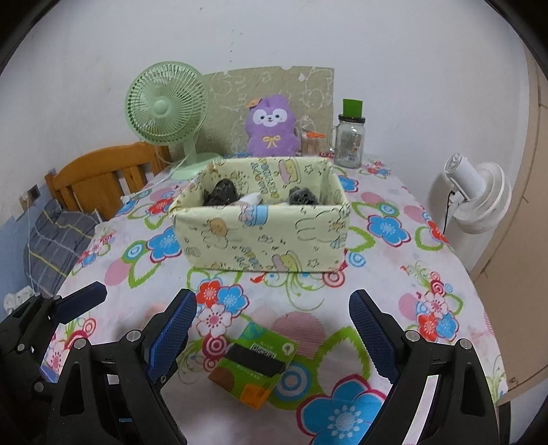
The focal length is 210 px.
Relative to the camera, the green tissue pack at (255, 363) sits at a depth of 0.155m.
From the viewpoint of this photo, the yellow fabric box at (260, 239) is 0.222m away.
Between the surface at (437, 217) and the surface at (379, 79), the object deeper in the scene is the surface at (437, 217).
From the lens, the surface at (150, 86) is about 0.327m away.
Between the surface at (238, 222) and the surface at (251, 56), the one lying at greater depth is the surface at (251, 56).
